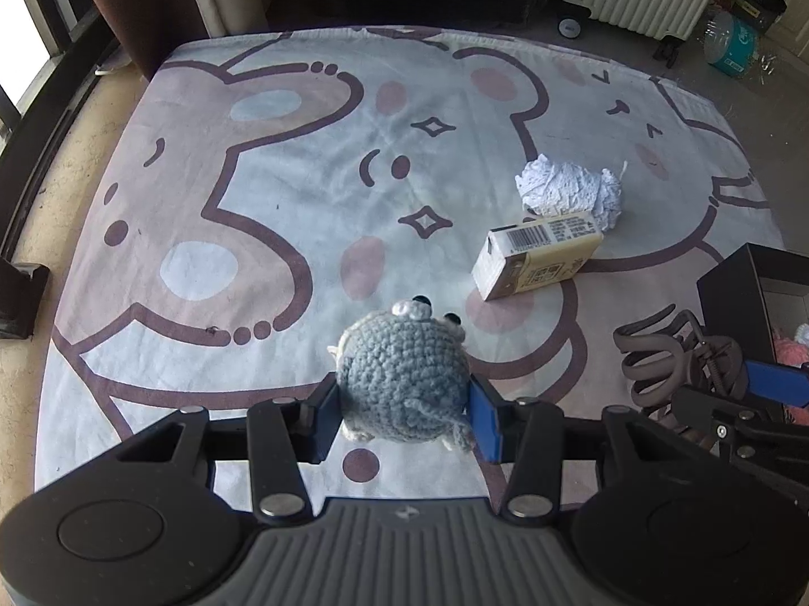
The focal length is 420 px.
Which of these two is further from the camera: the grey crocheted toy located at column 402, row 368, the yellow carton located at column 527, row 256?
My answer is the yellow carton.

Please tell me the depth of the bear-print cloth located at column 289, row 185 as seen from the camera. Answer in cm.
30.7 cm.

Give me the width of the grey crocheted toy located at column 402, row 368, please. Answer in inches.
Just about 1.8 in.

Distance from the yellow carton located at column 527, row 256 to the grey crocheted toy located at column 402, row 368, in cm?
Roughly 13.0 cm.

